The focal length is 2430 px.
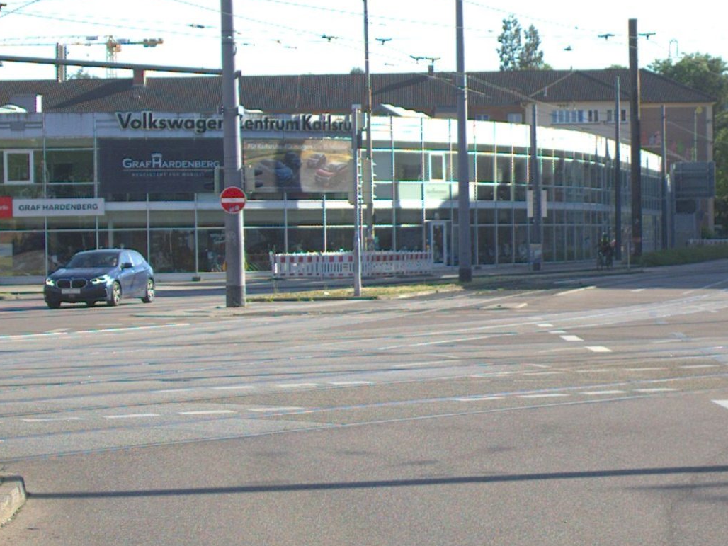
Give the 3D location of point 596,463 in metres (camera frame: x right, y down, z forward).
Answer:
(1.66, 1.35, 17.30)

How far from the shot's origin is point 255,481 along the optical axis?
15.8 meters

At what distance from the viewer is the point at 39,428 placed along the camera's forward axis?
65.9 feet

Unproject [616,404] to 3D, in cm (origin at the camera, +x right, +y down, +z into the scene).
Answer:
(231, 120, 2222)

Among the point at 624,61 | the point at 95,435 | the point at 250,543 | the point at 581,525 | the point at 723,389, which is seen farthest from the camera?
the point at 624,61

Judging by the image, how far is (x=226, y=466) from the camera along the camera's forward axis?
1679cm

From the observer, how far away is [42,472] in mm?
16164

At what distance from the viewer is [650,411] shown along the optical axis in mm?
21380

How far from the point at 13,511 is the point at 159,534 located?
2.61ft

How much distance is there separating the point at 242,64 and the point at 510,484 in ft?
131

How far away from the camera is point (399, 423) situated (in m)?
20.0

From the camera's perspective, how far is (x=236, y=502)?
578 inches

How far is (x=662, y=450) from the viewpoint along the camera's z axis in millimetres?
18283

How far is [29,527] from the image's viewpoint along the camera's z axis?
13185 mm

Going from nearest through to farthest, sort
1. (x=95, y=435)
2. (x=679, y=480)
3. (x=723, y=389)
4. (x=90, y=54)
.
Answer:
(x=679, y=480)
(x=95, y=435)
(x=723, y=389)
(x=90, y=54)

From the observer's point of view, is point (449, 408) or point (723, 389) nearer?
point (449, 408)

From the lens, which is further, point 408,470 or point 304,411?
point 304,411

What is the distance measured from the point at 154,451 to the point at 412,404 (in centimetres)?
502

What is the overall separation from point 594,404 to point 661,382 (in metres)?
3.19

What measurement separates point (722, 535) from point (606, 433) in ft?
19.4

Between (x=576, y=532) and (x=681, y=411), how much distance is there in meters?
8.08

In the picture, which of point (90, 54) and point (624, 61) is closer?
point (90, 54)

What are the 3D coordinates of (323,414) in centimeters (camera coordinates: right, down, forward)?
(-35, 124, 2137)
